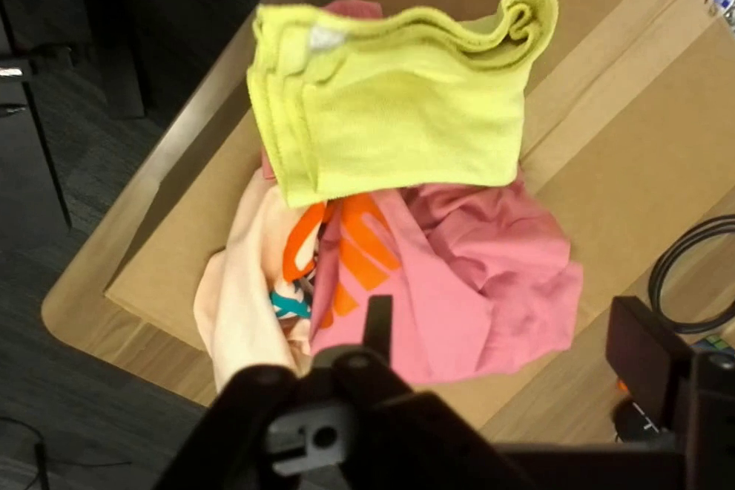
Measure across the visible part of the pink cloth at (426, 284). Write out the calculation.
True size ≈ 19.9 cm
Edge pixels: (314, 297), (580, 267)
Size in the image = sqrt((580 - 314)^2 + (297 - 267)^2) = 268 px
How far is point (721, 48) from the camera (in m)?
0.419
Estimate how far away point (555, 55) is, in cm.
39.3
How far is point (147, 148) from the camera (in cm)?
133.0
